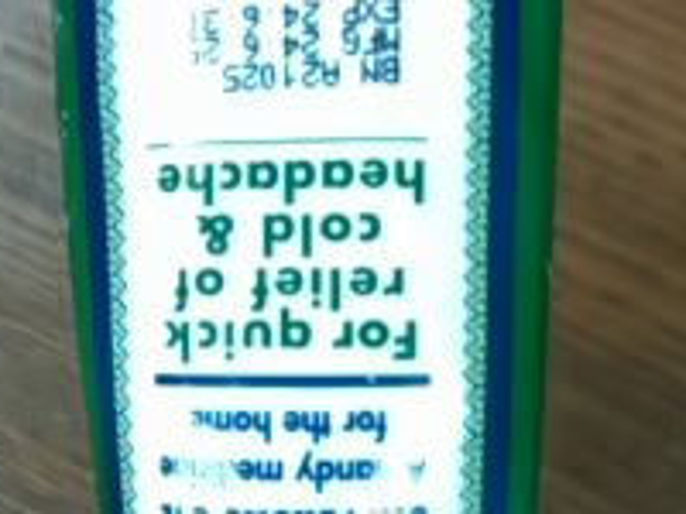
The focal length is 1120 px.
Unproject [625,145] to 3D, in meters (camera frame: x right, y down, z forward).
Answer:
(0.039, -0.015, 0.156)

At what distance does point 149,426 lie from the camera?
6.9 cm

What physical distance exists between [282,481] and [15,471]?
0.339 ft

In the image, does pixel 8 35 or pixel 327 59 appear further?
pixel 8 35

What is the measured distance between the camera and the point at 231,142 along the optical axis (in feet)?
0.22

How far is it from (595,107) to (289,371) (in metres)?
0.10

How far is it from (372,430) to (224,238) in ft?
0.05

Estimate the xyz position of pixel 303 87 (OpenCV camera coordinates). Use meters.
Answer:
(-0.002, -0.010, 0.066)

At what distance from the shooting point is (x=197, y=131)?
6.7cm

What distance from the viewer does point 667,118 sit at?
0.511 feet

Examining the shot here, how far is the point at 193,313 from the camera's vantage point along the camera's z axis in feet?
0.22

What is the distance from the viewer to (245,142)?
0.07 metres

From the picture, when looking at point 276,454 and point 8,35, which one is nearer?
point 276,454

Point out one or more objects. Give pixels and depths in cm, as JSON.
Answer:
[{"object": "narrow green-and-white cardboard carton", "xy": [300, 268], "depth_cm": 6.7}]

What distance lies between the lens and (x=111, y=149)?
0.223 ft

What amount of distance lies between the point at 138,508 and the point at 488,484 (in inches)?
0.87

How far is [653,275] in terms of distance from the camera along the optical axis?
15.3 cm
